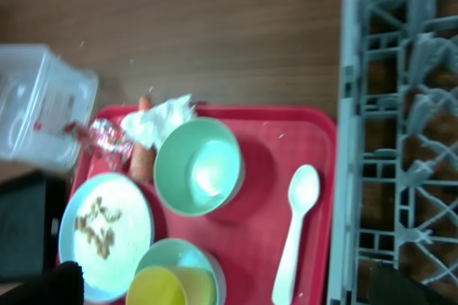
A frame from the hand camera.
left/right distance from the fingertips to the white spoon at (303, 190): Right: 8.6 cm
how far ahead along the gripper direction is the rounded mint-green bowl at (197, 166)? 30.1 cm
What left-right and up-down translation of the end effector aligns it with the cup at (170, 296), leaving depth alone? Left: 6.0 cm and down: 19.2 cm
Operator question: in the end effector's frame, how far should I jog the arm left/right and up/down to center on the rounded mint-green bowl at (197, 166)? Left: 3.9 cm and down: 10.0 cm
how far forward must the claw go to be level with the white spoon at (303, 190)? 22.3 cm
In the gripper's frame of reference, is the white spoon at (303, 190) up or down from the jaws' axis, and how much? Down: 9.2 cm
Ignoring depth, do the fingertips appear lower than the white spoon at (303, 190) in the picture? Yes
